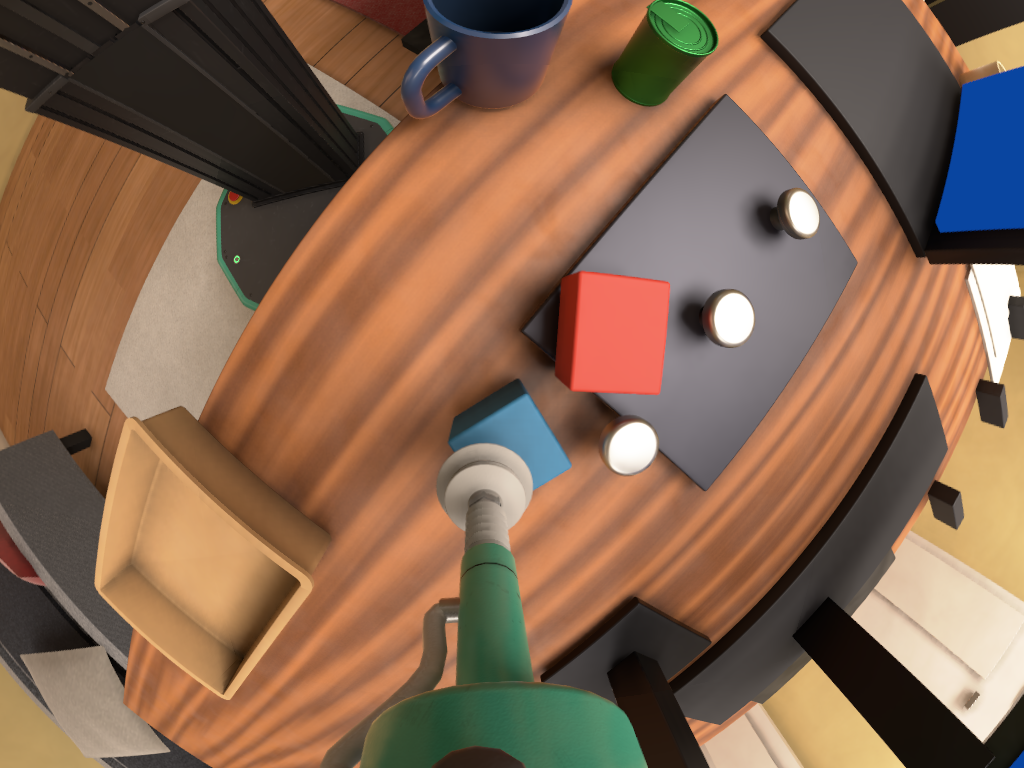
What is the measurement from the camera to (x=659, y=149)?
237mm

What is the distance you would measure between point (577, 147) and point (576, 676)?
1.380ft

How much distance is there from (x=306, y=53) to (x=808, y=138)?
1.441 m

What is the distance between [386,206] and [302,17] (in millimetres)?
1473

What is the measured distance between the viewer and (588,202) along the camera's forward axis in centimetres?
24.1

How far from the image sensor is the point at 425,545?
275 mm

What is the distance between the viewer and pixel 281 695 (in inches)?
11.86

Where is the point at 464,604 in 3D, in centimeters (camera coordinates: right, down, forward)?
(-1.3, 5.9, 9.7)

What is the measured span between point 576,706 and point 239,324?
1315 mm

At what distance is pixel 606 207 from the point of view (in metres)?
0.242

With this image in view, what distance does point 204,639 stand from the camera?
10.43 inches

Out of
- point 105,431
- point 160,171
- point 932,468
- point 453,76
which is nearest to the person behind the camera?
point 453,76

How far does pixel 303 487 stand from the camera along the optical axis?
0.855ft

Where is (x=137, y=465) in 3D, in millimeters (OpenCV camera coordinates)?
(-281, 61, 210)

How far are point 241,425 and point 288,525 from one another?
80 millimetres

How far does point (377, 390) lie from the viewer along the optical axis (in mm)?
253

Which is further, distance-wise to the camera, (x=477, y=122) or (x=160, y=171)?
(x=160, y=171)

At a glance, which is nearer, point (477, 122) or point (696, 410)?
point (477, 122)

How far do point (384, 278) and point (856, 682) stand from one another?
21.25 inches

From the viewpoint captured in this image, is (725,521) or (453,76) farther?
(725,521)

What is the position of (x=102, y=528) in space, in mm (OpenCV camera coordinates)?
(-330, 116, 193)

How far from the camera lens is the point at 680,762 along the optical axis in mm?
174

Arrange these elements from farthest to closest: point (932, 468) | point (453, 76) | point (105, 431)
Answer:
point (105, 431) → point (932, 468) → point (453, 76)
